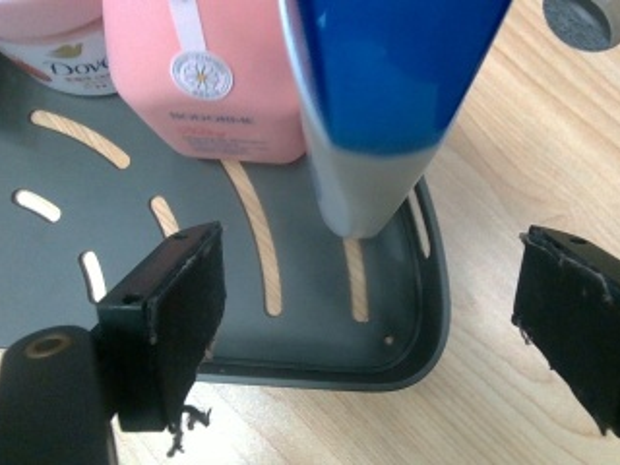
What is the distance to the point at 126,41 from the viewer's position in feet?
0.401

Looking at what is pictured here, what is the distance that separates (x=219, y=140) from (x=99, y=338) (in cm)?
11.4

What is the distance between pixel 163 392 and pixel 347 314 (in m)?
0.130

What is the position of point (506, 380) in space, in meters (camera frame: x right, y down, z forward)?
(0.092, 0.069, 0.192)

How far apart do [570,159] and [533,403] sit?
0.121 metres

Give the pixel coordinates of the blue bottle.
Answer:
[384, 99]

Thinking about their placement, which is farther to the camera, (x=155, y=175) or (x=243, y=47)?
(x=155, y=175)

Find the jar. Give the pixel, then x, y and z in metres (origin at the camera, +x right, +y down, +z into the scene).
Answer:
(55, 59), at (-0.105, -0.071, 0.177)

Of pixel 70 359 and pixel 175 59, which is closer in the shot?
pixel 70 359

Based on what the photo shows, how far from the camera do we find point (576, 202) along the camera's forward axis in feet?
0.670

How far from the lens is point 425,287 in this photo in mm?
184

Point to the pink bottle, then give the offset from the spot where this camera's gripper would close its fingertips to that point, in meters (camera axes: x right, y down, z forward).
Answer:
(219,88), offset (-0.041, -0.050, 0.016)

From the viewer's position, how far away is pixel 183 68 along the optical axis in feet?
0.400

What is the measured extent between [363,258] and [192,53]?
0.384ft

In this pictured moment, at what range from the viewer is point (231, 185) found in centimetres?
20.5

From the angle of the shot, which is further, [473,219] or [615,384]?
[473,219]

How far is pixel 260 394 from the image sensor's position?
19.2 centimetres

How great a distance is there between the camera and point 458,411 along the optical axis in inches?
7.48

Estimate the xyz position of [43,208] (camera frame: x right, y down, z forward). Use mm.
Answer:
(-127, -12, 205)

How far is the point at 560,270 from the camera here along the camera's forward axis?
0.271ft
